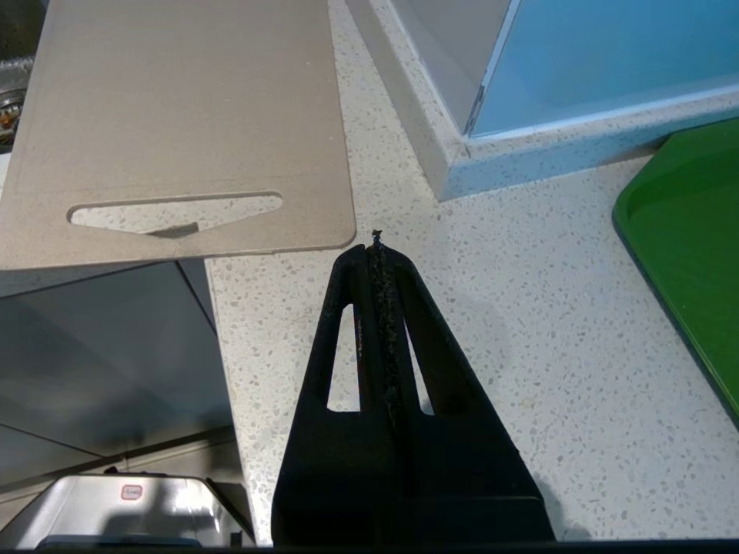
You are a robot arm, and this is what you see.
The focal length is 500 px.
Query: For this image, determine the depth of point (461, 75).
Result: Roughly 313 millimetres.
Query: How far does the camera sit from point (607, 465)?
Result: Looks like 293 millimetres.
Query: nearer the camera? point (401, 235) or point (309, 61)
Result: The closer one is point (401, 235).
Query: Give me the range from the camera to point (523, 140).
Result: Approximately 345 millimetres.
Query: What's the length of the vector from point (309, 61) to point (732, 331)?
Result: Somewhere around 369 millimetres.
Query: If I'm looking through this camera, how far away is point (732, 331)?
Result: 343 millimetres from the camera.
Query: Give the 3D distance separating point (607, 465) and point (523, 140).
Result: I'd say 210 millimetres.
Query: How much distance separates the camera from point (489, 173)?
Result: 355 millimetres from the camera.
